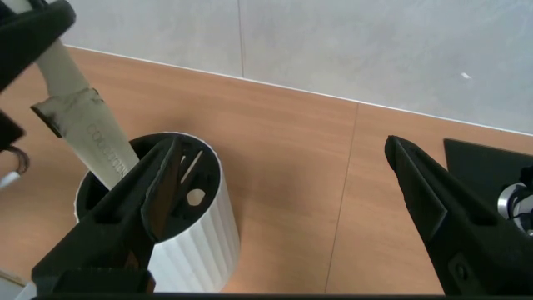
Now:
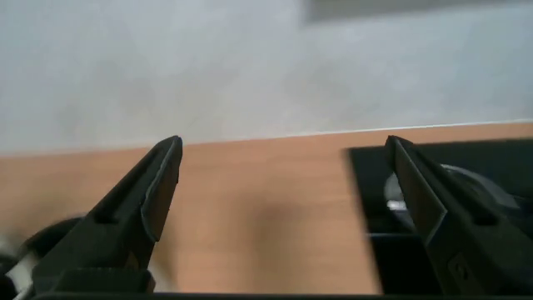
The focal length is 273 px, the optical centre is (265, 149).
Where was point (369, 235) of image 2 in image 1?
hidden
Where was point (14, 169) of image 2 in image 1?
[87, 62]
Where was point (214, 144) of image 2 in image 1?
[296, 89]
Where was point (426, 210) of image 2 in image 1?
on the gripper
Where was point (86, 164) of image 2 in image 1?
[156, 75]
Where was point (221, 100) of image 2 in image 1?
[324, 39]
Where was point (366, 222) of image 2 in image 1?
hidden
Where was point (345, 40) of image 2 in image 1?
out of view
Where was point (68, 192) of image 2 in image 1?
[137, 100]
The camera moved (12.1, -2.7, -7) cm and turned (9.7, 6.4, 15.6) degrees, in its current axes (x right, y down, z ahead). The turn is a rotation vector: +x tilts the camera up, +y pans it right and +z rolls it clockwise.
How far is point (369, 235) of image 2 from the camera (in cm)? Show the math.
In image 1: hidden, so can't triangulate
Estimated depth ~ 51.0 cm
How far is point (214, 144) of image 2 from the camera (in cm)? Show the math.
In image 1: (296, 89)
Lens distortion: small
With the camera's turn undone = (296, 89) rotated by (-9.7, -6.4, -15.6) degrees = (255, 134)
Parallax in x = 255 - 214 = 41 px
Pixels from centre = 255 - 265 = -10 px
Depth = (focal length * move right - pixels from centre * move ahead) / parallax = (273 * 12.1 - (-10) * (-7)) / 41 = (3303.3 - 70) / 41 = 3233.3 / 41 = 78.9 cm
